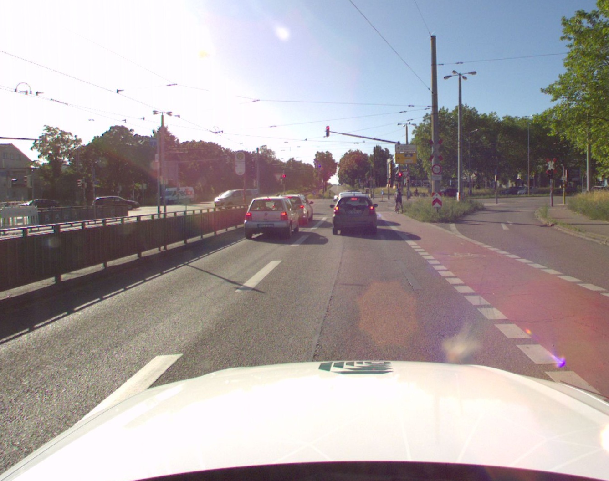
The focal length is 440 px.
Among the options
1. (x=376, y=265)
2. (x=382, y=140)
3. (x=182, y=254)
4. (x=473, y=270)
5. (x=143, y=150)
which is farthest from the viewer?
(x=143, y=150)

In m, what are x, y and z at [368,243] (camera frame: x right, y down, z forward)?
(2.01, 0.07, 13.38)

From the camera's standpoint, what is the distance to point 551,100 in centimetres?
2928

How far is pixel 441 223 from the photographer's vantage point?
20.9 meters

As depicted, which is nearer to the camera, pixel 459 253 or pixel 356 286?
pixel 356 286

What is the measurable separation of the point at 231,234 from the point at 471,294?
11.8m

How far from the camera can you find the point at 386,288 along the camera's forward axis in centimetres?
713

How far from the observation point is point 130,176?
77397 millimetres

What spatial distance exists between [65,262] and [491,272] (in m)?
7.67

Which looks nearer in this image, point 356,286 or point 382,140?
point 356,286

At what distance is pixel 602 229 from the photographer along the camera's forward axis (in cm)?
1505

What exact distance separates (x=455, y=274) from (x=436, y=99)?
18629mm

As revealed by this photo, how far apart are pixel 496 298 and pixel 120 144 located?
3152 inches

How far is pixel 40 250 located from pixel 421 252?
8039mm

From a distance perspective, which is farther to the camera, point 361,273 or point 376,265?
point 376,265

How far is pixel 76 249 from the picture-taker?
8.55 metres

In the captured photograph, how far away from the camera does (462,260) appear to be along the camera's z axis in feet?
31.9

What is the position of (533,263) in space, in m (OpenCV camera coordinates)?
(4.91, 0.49, 9.09)

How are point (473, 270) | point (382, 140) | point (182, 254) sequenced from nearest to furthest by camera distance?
point (473, 270), point (182, 254), point (382, 140)

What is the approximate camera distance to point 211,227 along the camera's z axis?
1611 cm

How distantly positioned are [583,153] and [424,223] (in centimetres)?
1694

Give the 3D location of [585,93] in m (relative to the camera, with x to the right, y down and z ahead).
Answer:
(20.94, -10.73, 29.92)

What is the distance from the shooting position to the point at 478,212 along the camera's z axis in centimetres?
2950
